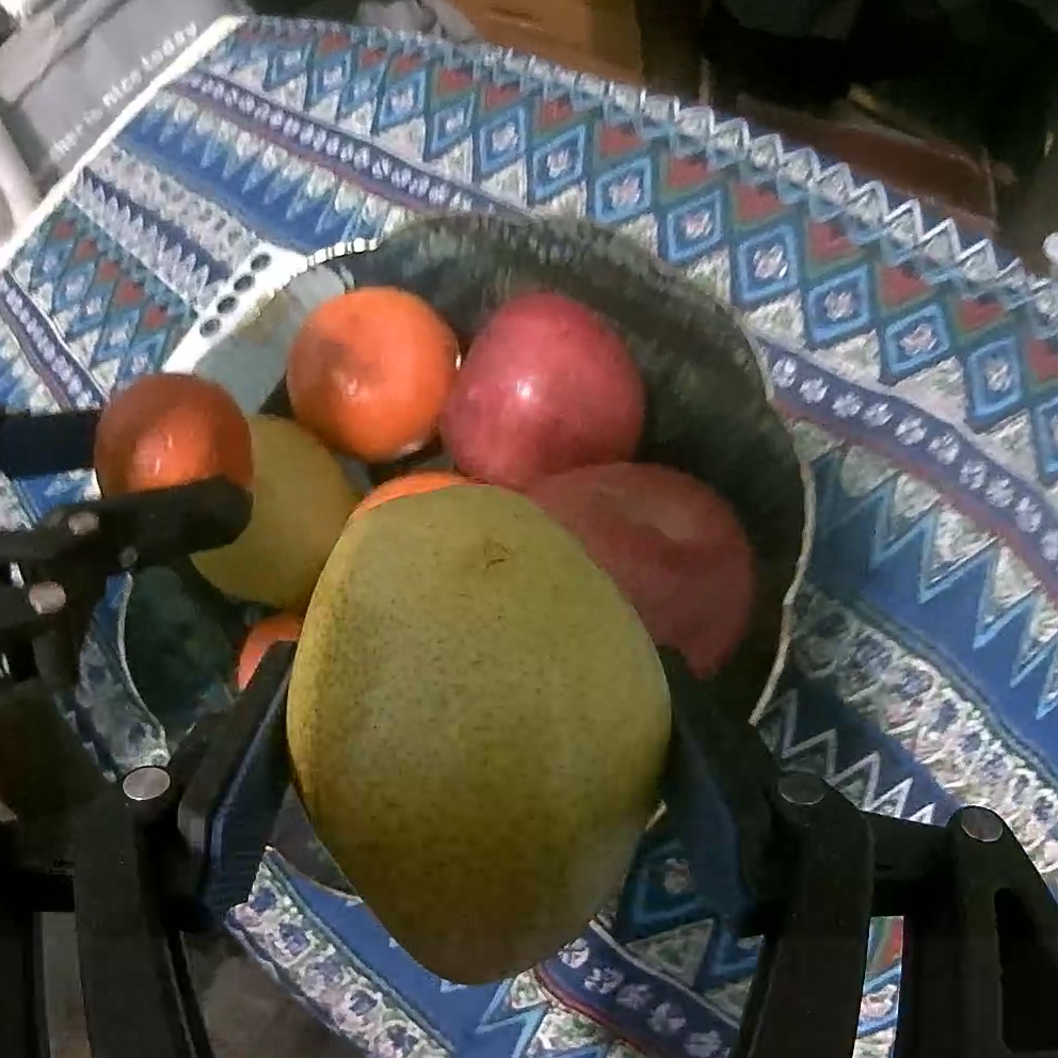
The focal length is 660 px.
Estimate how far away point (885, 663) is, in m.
0.173
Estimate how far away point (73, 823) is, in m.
0.068
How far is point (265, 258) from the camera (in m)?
0.322
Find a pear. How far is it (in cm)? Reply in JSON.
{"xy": [479, 705], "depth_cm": 7.7}
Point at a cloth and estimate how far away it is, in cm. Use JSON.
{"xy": [11, 50], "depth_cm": 31.6}
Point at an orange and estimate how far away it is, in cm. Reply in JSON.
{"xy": [372, 363], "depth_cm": 22.7}
